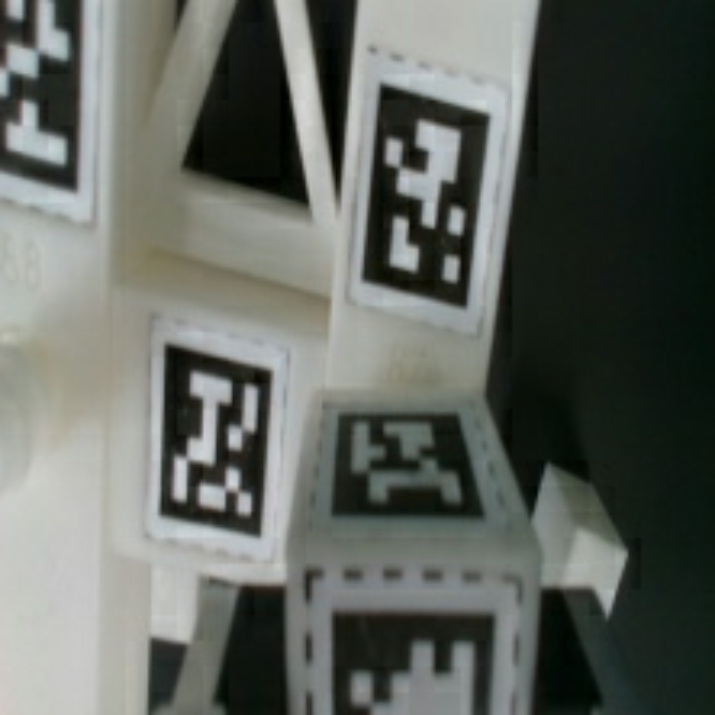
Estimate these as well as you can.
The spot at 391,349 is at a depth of 9.8 cm.
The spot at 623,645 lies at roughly 22.6 cm from the camera.
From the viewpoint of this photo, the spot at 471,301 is 9.7 cm away.
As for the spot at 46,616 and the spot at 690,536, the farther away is the spot at 690,536.
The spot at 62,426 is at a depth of 9.5 cm.
